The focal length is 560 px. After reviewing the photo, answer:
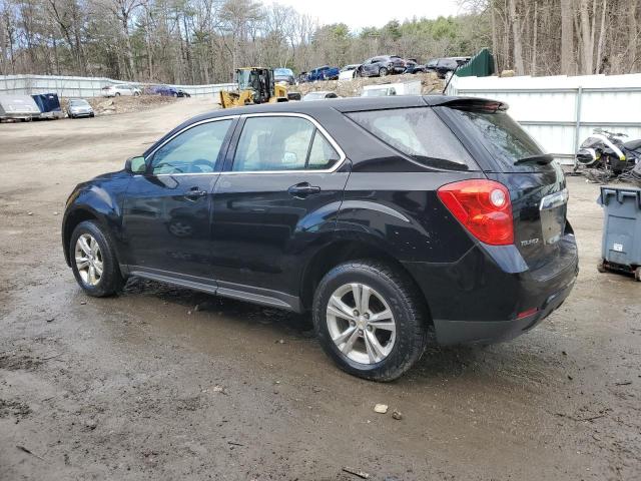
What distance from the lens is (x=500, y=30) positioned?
3522 centimetres

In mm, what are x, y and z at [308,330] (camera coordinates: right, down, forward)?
(-95, 737, 4633)

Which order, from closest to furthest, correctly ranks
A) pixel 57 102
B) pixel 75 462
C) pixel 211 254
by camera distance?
pixel 75 462, pixel 211 254, pixel 57 102

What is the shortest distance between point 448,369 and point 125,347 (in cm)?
242

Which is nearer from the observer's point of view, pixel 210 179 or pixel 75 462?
pixel 75 462

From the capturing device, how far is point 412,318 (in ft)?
11.2

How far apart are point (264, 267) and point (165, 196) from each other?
120 centimetres

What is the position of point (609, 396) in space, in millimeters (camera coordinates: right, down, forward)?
(1780, 959, 3473)

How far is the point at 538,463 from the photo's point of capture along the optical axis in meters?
2.83

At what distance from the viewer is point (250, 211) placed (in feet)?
13.4

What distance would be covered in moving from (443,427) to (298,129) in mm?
2190

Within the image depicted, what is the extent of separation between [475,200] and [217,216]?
6.54ft

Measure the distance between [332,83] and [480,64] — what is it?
1431cm

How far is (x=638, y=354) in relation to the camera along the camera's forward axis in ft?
13.3

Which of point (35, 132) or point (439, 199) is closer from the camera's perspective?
point (439, 199)

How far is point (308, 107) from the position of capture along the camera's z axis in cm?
401

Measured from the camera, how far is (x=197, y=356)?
4.14 metres

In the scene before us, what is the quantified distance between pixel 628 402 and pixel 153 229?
12.2 feet

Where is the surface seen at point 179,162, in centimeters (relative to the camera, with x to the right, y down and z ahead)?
(-119, -66, 476)

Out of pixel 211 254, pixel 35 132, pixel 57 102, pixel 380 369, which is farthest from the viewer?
pixel 57 102

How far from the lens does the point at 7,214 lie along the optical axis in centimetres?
1055

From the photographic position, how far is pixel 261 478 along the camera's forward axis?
2.75m

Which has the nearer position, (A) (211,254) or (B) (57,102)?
(A) (211,254)
